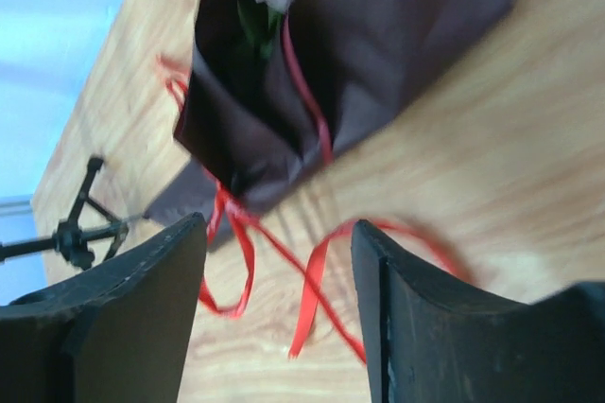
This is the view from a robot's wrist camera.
- For which would a laser rangefinder at the camera measure a shorter light flight time: the thin red ribbon at (243, 220) or the dark maroon paper cone at (423, 24)?
- The dark maroon paper cone
- Does `assert z(the thin red ribbon at (243, 220)) <= z(the dark maroon paper cone at (423, 24))` pass, with z the distance along the camera's optical axis?
- No
- Seen by the camera, which item is not farther left, the thin red ribbon at (243, 220) or the dark maroon paper cone at (423, 24)?
- The dark maroon paper cone
- Which horizontal direction in the image must a gripper holding the dark maroon paper cone at (423, 24) go to deliver it to the thin red ribbon at (243, 220), left or right?
- Left
